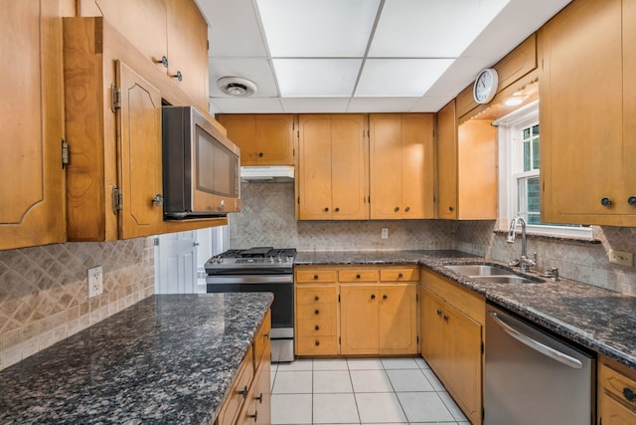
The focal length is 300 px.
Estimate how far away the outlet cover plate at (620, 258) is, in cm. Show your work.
Edges: (608, 256), (634, 260)
Physical size: about 13.0 cm
Size in the image = sqrt((634 - 608)^2 + (260 - 256)^2) = 26 px
Depth = focal length * physical size / size in the image = 300 * 13.0 / 26 = 150.0 cm
